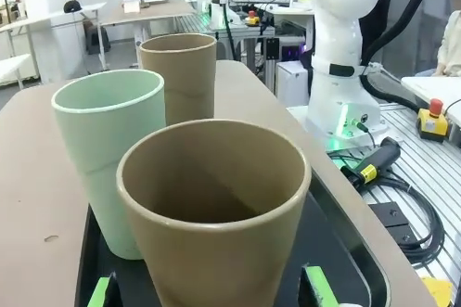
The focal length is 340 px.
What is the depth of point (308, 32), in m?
2.209
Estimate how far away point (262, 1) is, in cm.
223.4
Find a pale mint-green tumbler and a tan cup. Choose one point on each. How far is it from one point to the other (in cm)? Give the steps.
Pale mint-green tumbler: pixel (108, 110), depth ≈ 21.0 cm
Tan cup: pixel (212, 190), depth ≈ 20.5 cm
Difference across the image ≈ 8.4 cm
Depth difference = 21.0 - 20.5 = 0.5 cm
Distance = √(difference across the image² + depth difference²) = √(8.4² + 0.5²) = 8.4 cm
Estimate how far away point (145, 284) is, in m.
0.283
